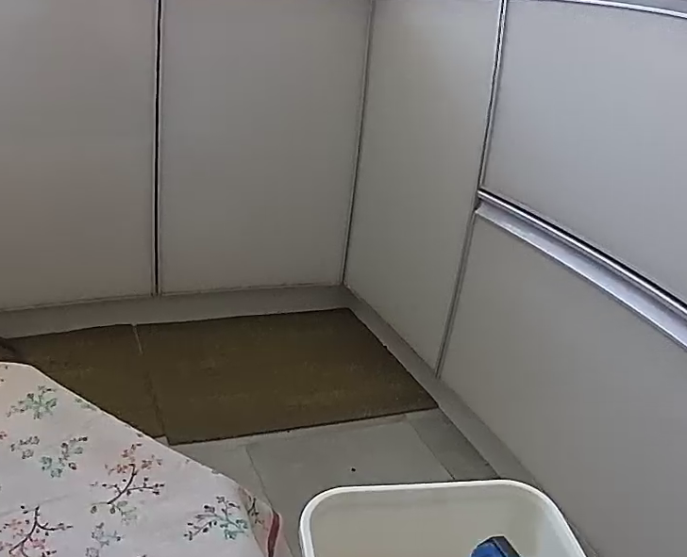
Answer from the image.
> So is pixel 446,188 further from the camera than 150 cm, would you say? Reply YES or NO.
NO
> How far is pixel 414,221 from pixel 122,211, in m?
0.527
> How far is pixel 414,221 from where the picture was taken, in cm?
101.6
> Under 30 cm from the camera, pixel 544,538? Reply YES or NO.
NO
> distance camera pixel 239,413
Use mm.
934
